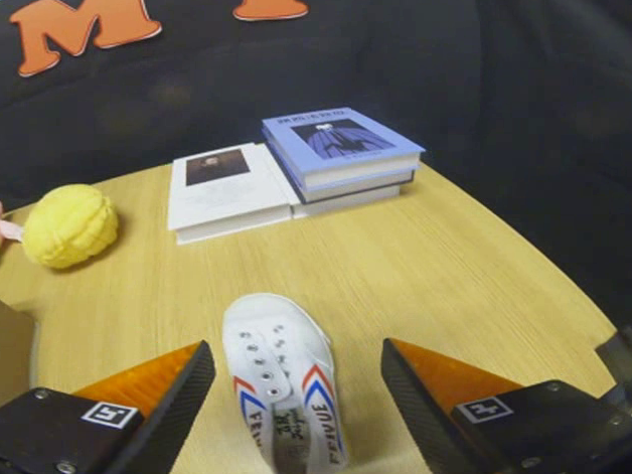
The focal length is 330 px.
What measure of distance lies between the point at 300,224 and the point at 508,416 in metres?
0.41

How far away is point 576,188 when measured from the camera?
65.5 centimetres

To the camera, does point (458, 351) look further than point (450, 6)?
No

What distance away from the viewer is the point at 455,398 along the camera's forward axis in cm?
9.0

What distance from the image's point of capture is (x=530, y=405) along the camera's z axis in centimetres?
7.1

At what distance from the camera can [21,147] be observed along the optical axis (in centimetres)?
55.2

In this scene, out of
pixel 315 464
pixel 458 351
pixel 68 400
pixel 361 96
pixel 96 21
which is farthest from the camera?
pixel 361 96

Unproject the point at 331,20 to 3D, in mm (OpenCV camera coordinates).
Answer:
(45, -568, 601)

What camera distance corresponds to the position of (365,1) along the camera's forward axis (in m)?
0.58

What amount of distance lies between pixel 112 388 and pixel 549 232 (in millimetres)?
1041

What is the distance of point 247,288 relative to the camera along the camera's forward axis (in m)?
0.36

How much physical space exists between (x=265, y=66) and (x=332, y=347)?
26.35 inches

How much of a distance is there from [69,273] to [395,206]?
0.51 m

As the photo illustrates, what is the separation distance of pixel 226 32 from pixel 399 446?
32.38 inches

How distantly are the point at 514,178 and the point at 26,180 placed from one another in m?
1.39

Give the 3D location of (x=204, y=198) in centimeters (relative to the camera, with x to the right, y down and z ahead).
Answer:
(-16.7, -6.6, 47.4)

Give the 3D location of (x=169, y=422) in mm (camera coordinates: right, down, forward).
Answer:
(-47, 70, 84)

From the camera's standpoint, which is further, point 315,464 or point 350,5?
point 350,5

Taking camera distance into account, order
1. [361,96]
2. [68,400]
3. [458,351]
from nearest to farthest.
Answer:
[68,400] → [458,351] → [361,96]

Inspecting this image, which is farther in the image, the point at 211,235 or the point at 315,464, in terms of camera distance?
the point at 211,235

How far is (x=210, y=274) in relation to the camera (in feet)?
1.26

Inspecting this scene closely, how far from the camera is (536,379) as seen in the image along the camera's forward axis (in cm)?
23.4

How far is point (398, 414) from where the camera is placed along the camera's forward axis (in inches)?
9.17
